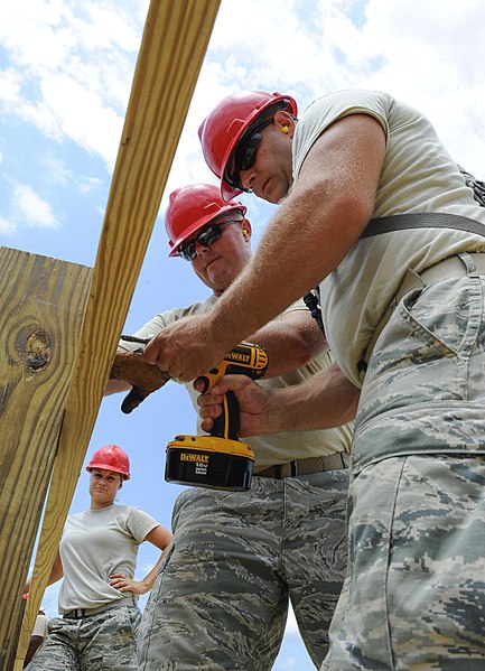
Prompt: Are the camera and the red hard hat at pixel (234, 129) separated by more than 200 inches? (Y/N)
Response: N

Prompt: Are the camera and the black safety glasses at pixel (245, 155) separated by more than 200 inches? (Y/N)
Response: N

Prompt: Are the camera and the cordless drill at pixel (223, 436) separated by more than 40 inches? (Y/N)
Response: Y

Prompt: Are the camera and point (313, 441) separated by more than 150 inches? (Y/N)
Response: N

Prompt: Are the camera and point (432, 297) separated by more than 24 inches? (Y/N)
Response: Y

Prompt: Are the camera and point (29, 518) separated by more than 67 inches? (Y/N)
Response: N

